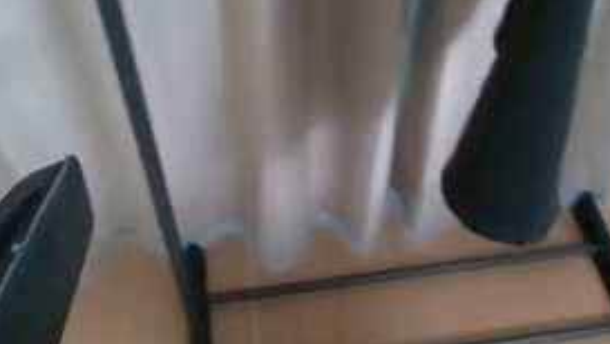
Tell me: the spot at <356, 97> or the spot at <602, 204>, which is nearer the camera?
The spot at <356, 97>.
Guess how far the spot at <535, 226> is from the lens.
60.8 cm.
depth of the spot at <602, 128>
129.4 cm.
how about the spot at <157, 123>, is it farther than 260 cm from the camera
Nope.
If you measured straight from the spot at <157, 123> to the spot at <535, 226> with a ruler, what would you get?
70.7 cm.
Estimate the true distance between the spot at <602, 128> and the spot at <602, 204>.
20.3 cm.
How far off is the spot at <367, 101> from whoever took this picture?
115.0 cm.
